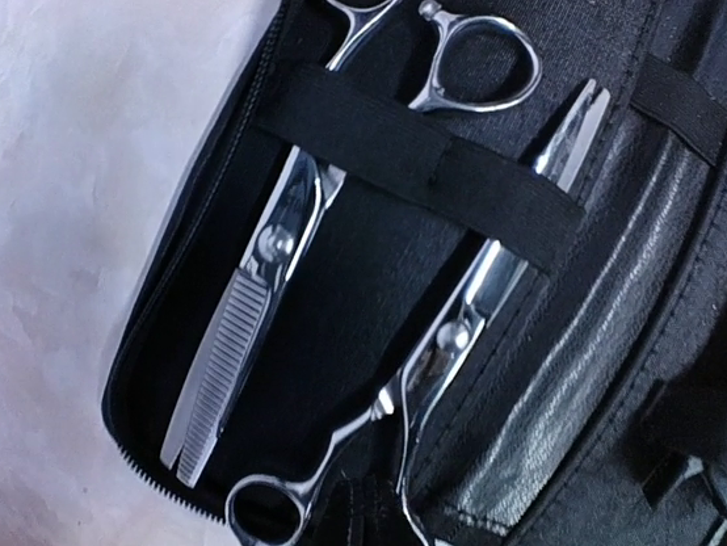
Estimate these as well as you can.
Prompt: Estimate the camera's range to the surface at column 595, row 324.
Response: approximately 0.105 metres

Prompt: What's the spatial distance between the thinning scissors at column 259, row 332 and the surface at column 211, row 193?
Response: approximately 0.034 metres

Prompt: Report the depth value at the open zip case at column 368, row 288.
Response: approximately 0.108 metres

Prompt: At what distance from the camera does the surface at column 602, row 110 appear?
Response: approximately 0.100 metres

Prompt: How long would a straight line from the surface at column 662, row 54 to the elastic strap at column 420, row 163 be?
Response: approximately 0.077 metres

